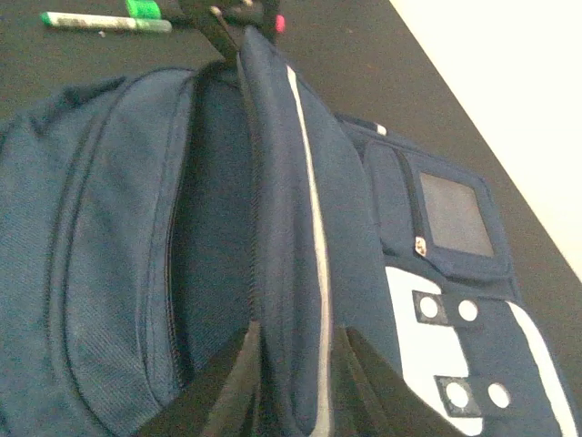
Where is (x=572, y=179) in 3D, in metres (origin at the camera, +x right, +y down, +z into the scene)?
(0.454, -0.063, 0.560)

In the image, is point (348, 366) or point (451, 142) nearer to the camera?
point (348, 366)

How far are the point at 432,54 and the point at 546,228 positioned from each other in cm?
39.9

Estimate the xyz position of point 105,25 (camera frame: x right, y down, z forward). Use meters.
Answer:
(-0.207, -0.220, 0.400)

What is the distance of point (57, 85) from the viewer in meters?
0.35

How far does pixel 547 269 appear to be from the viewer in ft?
1.74

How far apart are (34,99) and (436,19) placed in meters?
0.71

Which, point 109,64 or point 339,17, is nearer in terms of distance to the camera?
point 109,64

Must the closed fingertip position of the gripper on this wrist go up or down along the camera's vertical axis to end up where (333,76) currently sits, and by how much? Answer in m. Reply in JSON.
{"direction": "up", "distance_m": 0.252}

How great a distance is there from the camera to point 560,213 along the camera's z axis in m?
0.58

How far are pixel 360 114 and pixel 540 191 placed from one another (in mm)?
350

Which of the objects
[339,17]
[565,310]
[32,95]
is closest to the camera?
[32,95]

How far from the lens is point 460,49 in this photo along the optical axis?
2.201 ft

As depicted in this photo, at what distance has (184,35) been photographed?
45.1 cm

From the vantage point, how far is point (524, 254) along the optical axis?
0.52m

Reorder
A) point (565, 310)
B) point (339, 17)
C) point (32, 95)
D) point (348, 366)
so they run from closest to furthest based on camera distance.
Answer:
point (348, 366) < point (32, 95) < point (565, 310) < point (339, 17)

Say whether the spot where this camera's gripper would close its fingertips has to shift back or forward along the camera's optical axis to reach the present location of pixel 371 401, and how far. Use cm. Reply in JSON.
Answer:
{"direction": "back", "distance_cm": 3.8}

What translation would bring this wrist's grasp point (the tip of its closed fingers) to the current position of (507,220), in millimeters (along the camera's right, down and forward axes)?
(338, -32, 451)

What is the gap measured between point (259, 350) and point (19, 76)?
393 mm

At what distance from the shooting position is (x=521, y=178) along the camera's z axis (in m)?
0.62

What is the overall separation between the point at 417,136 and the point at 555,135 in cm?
22.9

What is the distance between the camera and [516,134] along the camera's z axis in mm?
615

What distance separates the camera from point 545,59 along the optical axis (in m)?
0.56

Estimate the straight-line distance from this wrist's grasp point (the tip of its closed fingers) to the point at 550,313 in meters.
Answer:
0.54

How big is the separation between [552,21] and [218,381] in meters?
0.73

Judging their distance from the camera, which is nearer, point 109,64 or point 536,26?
point 109,64

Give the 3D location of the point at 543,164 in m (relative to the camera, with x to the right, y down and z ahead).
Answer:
(0.428, -0.093, 0.589)
